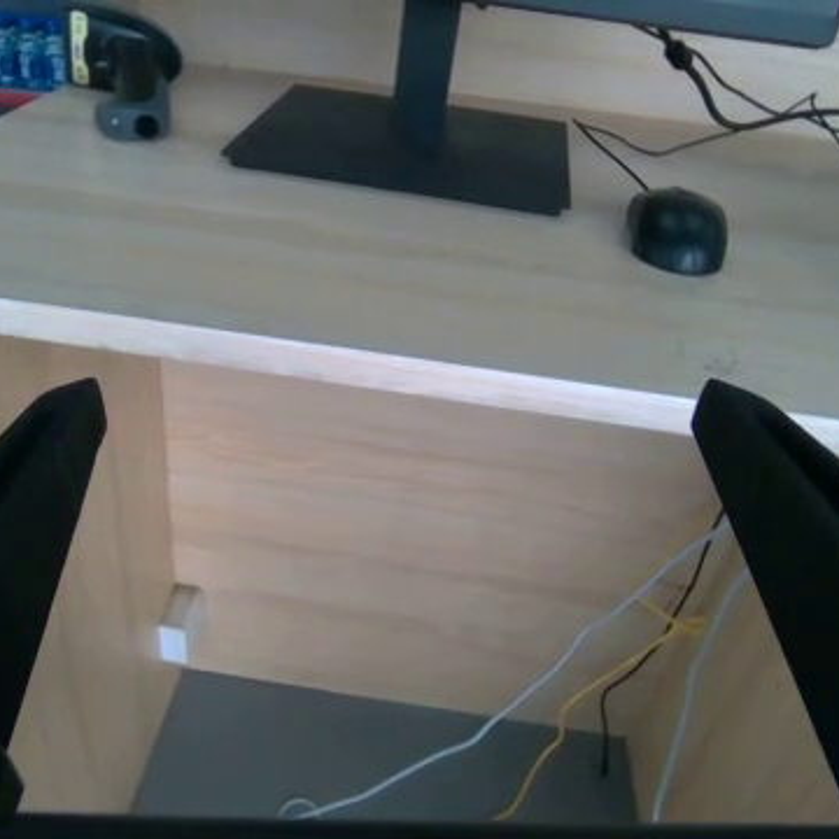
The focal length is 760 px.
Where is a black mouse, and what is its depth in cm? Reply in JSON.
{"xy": [679, 229], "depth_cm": 42.1}
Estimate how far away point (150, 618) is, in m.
1.025
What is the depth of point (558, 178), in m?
0.510
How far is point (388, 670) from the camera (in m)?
1.157
